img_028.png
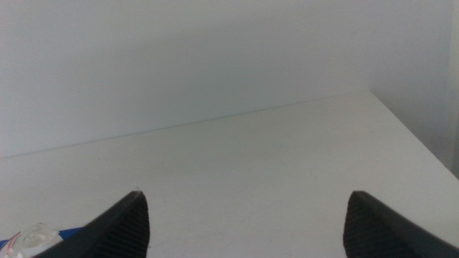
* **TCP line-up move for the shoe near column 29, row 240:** 24.4 centimeters left, 18.7 centimeters down.
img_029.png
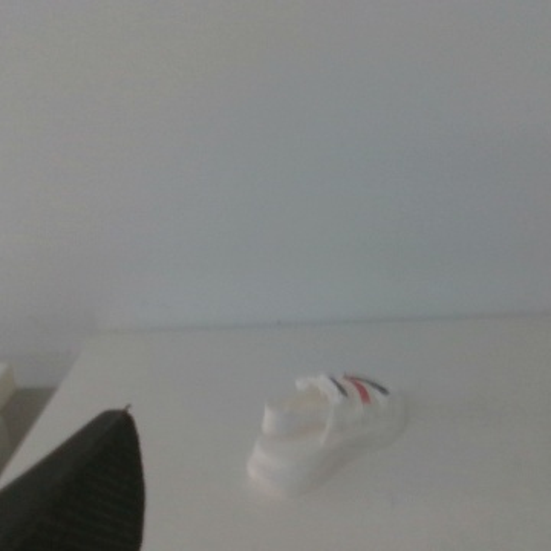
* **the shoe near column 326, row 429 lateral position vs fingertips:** 0.6 centimeters left.
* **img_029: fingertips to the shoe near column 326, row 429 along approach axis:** 31.8 centimeters.
